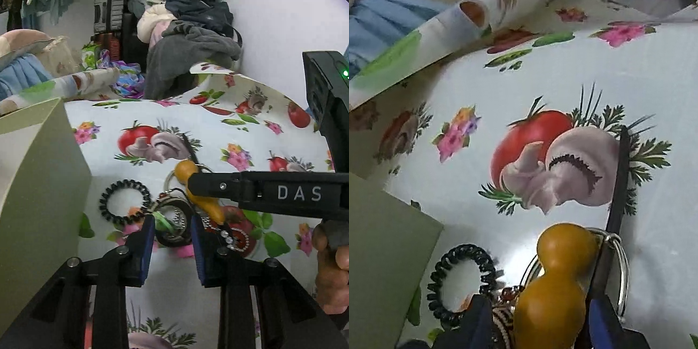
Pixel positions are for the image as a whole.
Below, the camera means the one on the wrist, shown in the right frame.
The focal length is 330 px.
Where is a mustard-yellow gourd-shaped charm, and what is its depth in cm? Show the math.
Position in the image: (550, 311)
Opposite edges: (515, 308), (579, 331)
Apparent span = sqrt((579 - 515)^2 + (331 - 308)^2) = 68 px
Real span: about 2.8 cm
Depth = focal length * real span / apparent span = 330 * 2.8 / 68 = 13.6 cm
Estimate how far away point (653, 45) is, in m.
0.190
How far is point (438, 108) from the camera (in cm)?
31.4
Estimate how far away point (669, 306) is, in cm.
13.5
